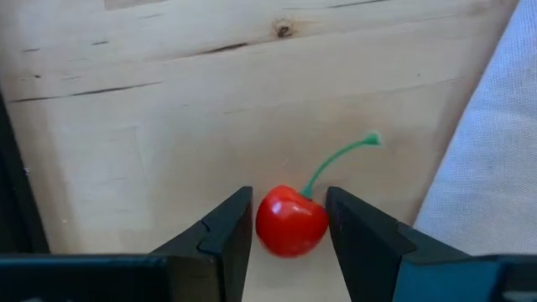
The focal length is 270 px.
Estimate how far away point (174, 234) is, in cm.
11.8
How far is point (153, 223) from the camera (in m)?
0.12
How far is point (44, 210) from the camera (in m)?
0.12
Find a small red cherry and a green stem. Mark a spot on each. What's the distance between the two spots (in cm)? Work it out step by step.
Small red cherry: at (291, 219), depth: about 9.4 cm
Green stem: at (372, 141), depth: about 10.7 cm
Gap across the image: about 4.3 cm
Depth gap = 10.7 - 9.4 = 1.3 cm
Total distance = sqrt(gap across the image^2 + depth gap^2) = sqrt(4.3^2 + 1.3^2) = 4.5 cm
